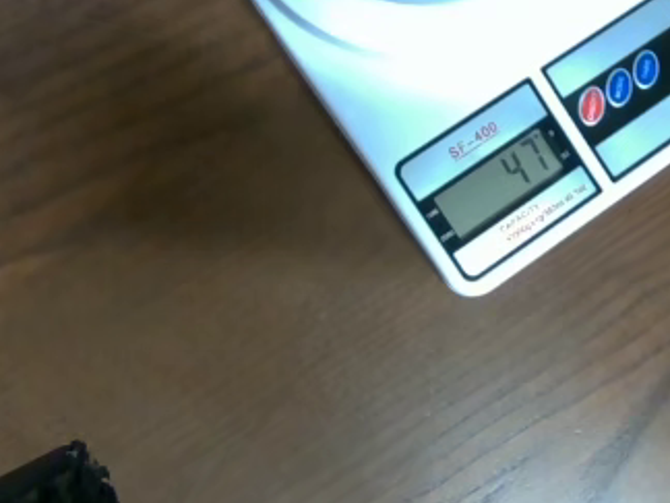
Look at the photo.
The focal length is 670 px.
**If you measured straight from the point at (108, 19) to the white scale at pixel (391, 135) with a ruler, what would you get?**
0.133 m.

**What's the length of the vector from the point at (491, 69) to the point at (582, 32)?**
0.042 m.

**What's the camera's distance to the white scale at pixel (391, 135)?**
0.262 m.

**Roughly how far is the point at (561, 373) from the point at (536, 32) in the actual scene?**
0.140 m.

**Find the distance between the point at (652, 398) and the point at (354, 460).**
0.126 m.

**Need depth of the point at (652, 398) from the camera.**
0.264 m.

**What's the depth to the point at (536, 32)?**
0.263 m.

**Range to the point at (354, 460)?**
0.269 m.

